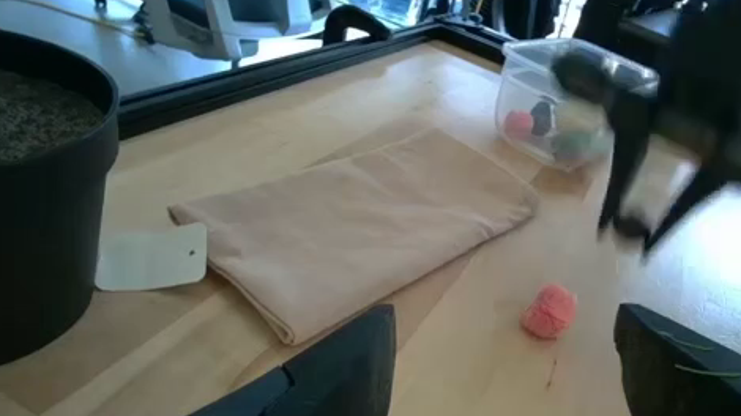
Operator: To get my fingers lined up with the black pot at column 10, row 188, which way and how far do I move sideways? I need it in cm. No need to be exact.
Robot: 14 left
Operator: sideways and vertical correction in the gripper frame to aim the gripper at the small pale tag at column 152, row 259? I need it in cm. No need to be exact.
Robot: 16 left, 4 down
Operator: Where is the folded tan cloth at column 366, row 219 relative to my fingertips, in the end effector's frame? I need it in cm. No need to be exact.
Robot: 6 left, 4 down, 21 forward
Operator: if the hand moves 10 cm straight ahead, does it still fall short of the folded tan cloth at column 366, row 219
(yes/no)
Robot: yes
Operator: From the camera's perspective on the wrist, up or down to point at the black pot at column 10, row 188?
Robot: up
